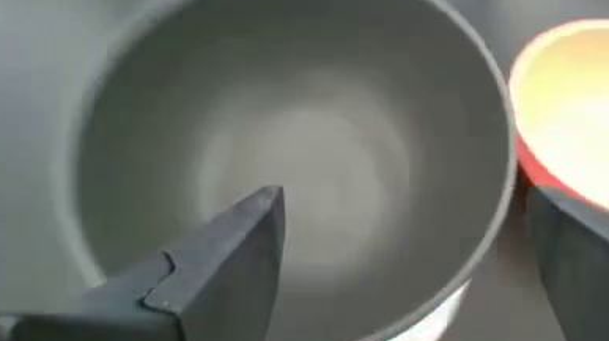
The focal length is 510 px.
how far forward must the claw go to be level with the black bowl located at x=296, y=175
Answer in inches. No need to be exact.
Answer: approximately 4 in
